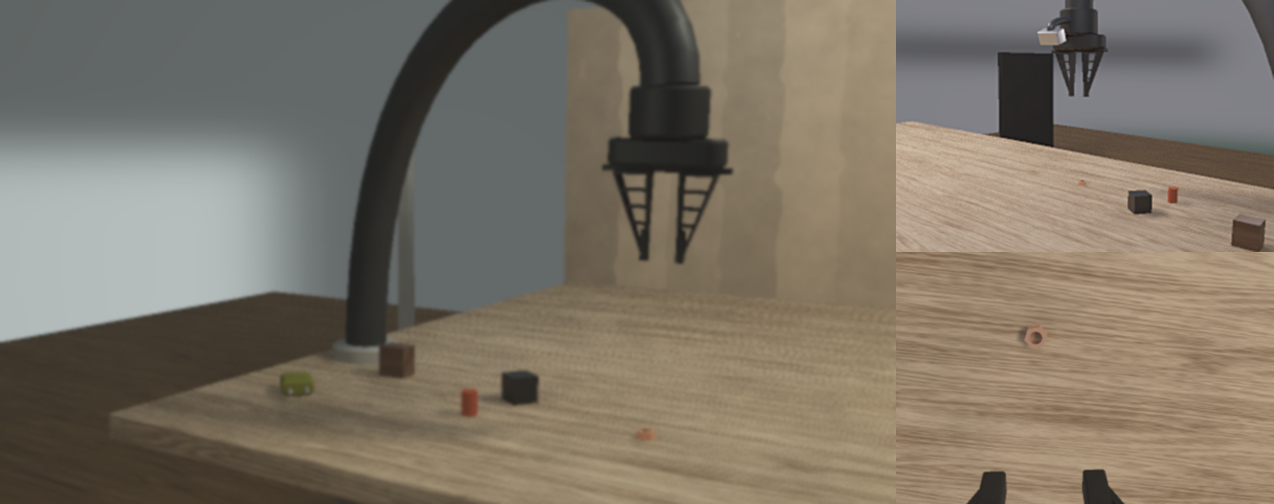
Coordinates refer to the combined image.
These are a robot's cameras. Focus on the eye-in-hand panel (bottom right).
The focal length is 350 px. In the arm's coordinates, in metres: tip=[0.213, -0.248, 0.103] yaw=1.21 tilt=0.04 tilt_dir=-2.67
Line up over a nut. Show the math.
Nut: at (1033, 342)
Spot straight below the gripper: (1048, 335)
Error right in the picture ≈ -0.013 m
Error up in the picture ≈ -0.004 m
Picture right, in the arm's axes = (cos(yaw), sin(yaw)) = (cos(1.21), sin(1.21)) = (0.353, 0.936)
Picture up, in the arm's axes = (-sin(yaw), cos(yaw)) = (-0.936, 0.353)
Move = error right * picture right + error up * picture up = -0.013 * (0.353, 0.936) + (-0.004) * (-0.936, 0.353) = (-0.001, -0.014) m
Goal = tip + move = (0.213, -0.248) + (-0.001, -0.014) = (0.212, -0.262) m
Distance to move = sqrt((-0.001)^2 + (-0.014)^2) = 0.014 m
Lined up to begin with (within 0.02 m)? 0.014 < 0.02, so yes
